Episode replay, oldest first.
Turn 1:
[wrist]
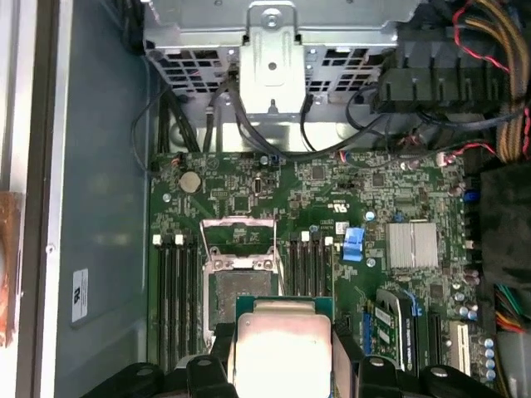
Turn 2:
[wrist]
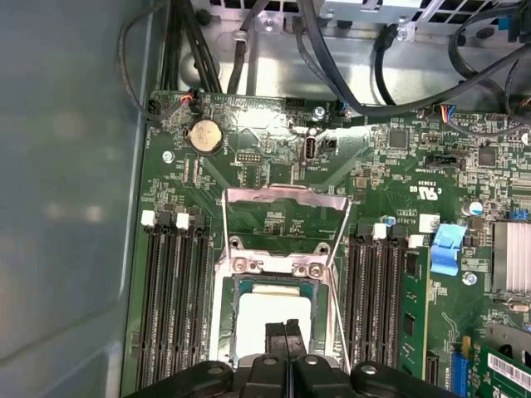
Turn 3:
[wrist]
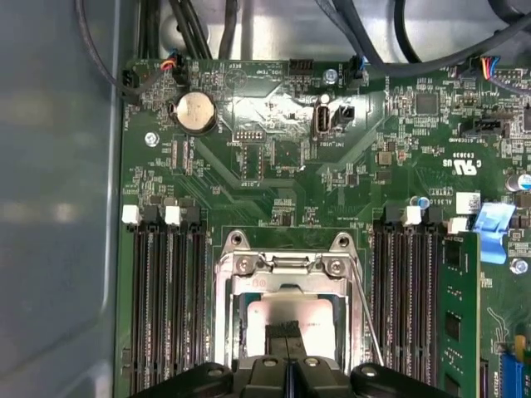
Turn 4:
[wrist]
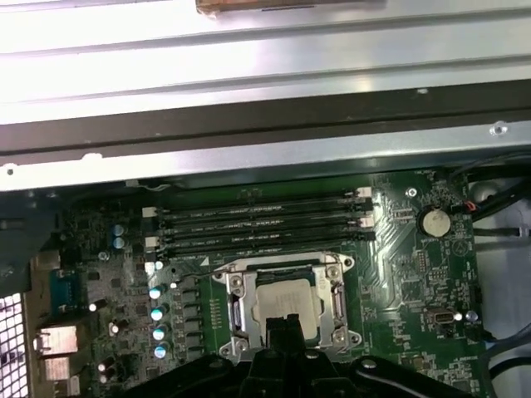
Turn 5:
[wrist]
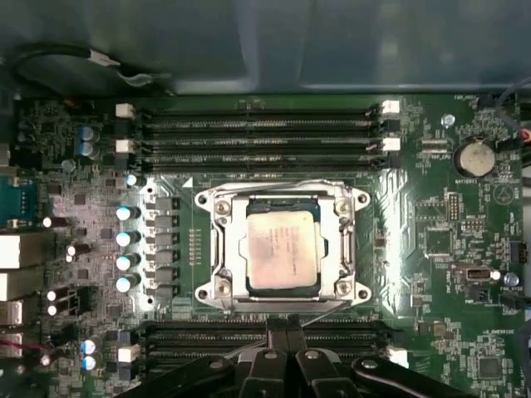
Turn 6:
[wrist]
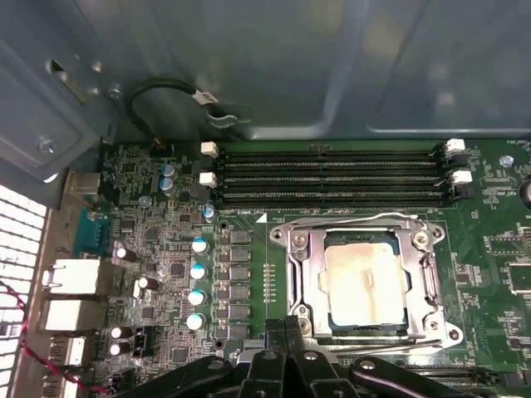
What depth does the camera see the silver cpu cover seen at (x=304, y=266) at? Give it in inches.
7.2 inches

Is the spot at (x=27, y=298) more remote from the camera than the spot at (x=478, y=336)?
no

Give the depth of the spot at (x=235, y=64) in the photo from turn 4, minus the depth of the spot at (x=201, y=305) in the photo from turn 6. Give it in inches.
3.3 inches

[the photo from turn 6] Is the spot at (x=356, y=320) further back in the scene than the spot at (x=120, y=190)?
no

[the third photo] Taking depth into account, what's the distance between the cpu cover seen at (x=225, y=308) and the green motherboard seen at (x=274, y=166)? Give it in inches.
3.1 inches

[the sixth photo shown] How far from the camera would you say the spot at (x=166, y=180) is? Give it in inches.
7.8 inches

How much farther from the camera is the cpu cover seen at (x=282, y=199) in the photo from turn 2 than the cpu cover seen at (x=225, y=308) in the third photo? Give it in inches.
1.6 inches

